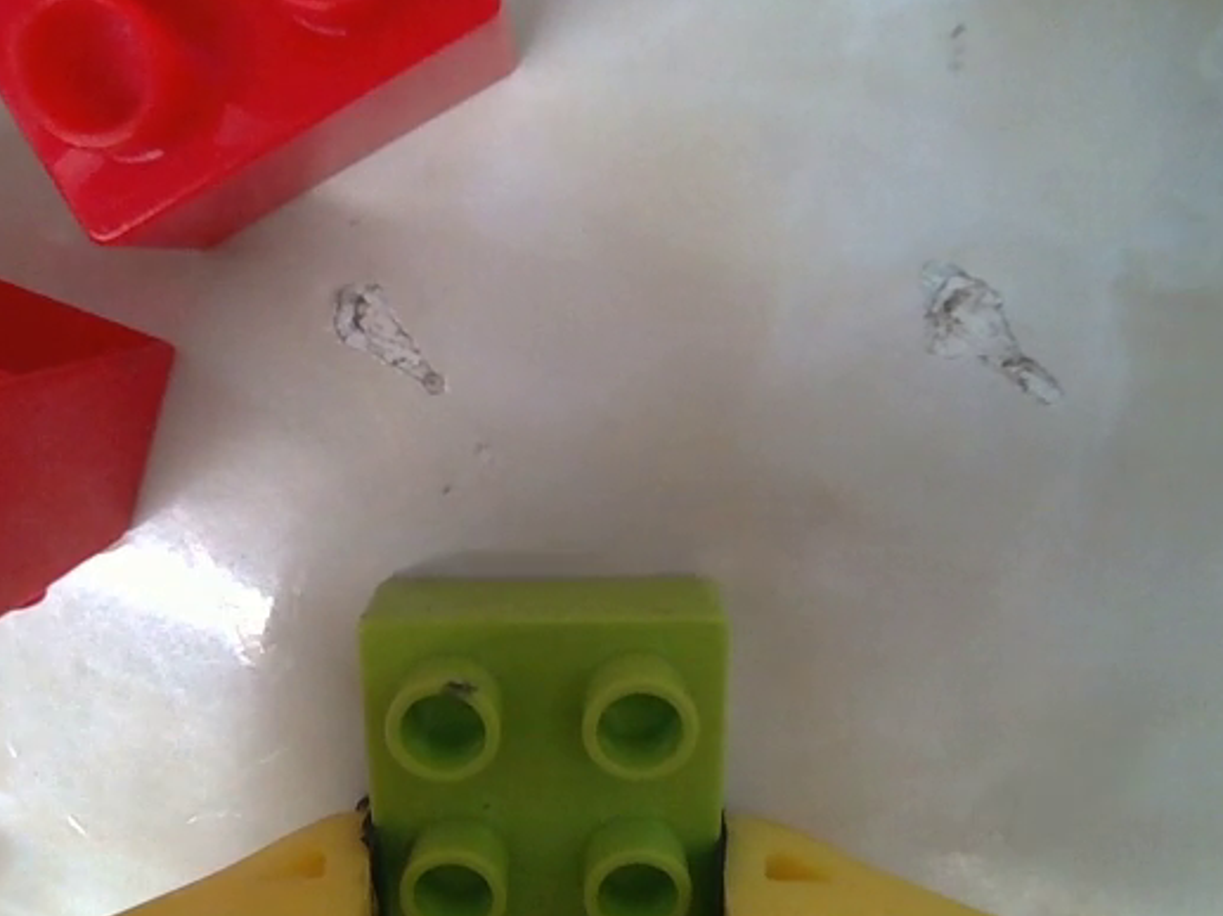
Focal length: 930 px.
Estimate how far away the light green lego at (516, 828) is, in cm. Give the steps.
Real size ≈ 3.1 cm
Opposite edges: (377, 828), (720, 828)
Size in the image = 720 − 377 = 343 px
Depth = focal length × real size ÷ size in the image = 930 × 3.1 ÷ 343 = 8.4 cm
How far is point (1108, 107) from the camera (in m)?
0.076
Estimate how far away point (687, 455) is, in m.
0.084
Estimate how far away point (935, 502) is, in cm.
8.5
